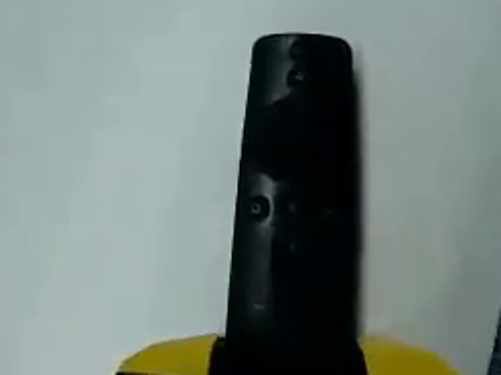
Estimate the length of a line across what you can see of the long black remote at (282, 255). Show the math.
Actual span ≈ 3.7 cm
Edges: (232, 255), (358, 255)
Span in the image = 358 - 232 = 126 px
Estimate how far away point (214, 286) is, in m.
0.135
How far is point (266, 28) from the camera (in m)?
0.178
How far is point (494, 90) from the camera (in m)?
0.162
